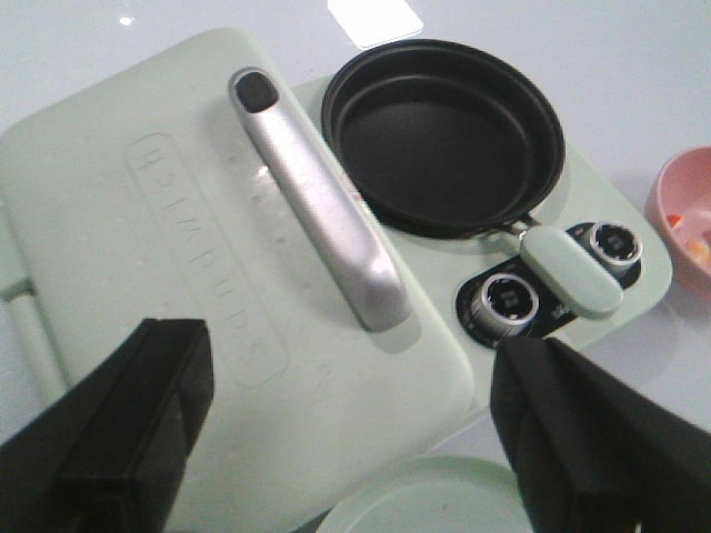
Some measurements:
Question: How far into the scene is the spot at (456, 470), counting from the camera in cm? Number only.
Answer: 32.6

Question: the camera and the spot at (558, 107) more than 30cm apart?
Answer: yes

Question: Depth comparison between the spot at (386, 222) and the spot at (246, 164): which is farther?
Answer: spot at (386, 222)

Question: does the spot at (579, 101) sit further than 40cm away from the lens
Answer: yes

Question: Report the depth value at the spot at (660, 164). In cm, please. Number only.
Answer: 48.0

Question: How far away from the viewer does the spot at (272, 414) sit in cm? Number only.
Answer: 24.0

